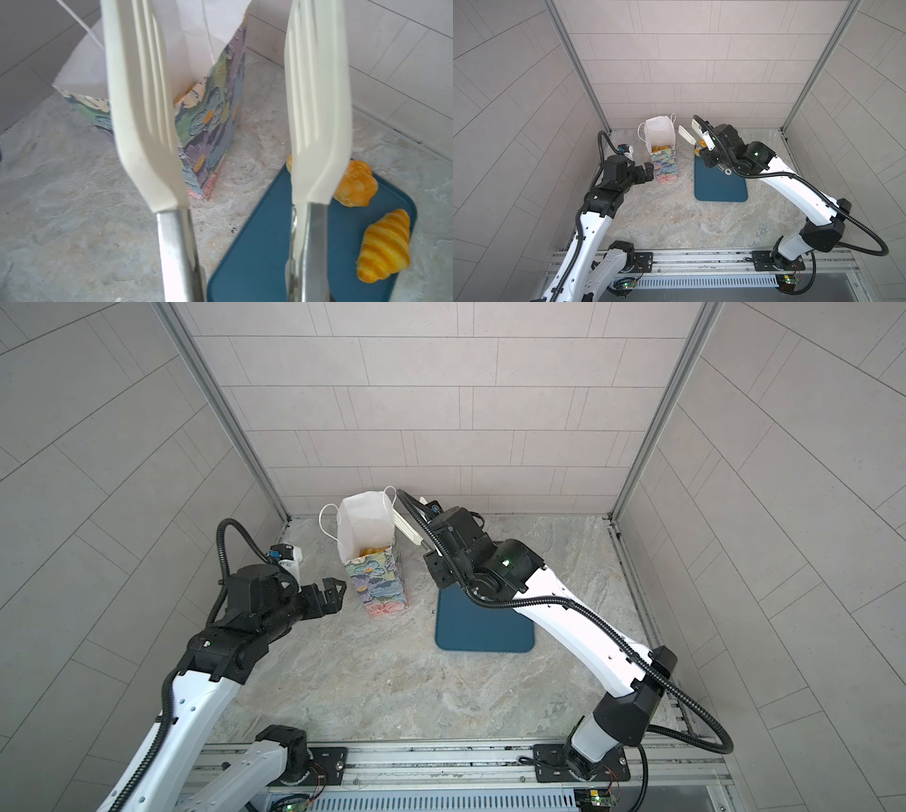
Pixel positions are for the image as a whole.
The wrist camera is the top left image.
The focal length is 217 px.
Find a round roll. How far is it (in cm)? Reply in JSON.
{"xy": [355, 184], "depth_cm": 40.7}
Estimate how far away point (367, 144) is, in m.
0.503
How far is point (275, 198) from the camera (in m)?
0.440
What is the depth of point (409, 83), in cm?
45.1
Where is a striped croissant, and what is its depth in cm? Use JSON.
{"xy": [383, 250], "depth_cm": 37.9}
